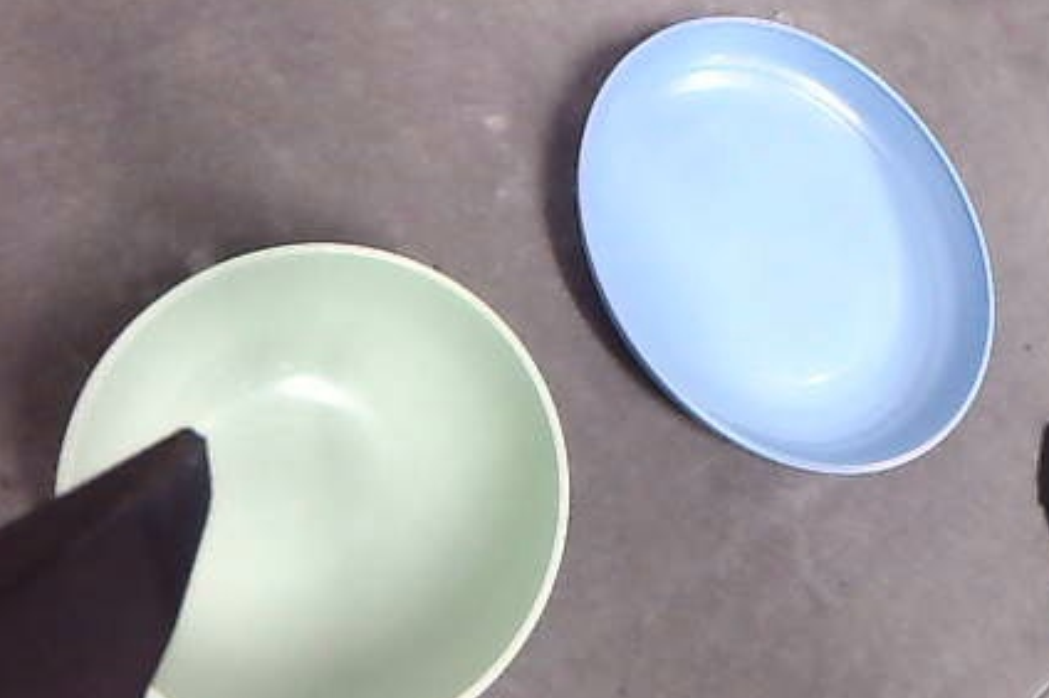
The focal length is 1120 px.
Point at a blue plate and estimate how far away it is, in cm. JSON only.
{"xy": [785, 238], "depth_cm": 48.1}
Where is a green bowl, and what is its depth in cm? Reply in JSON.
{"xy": [377, 565], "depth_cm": 34.6}
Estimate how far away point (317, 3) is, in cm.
42.9
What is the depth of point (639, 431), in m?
0.415
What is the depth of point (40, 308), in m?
0.342
